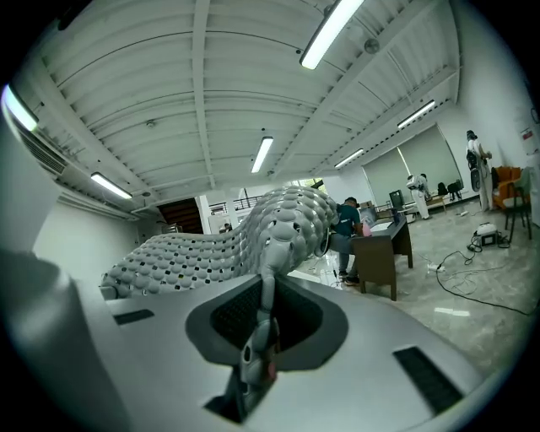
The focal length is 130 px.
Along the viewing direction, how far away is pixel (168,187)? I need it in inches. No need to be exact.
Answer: 112in or so.
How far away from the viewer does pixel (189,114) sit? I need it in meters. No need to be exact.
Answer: The camera is 1.28m from pixel (189,114).
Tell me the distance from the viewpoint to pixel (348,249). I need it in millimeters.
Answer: That's 1402mm.
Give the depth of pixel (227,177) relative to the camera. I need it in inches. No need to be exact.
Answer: The camera is 139in from pixel (227,177).
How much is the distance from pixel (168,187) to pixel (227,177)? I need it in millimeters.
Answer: 1686mm
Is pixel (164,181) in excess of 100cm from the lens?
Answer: yes
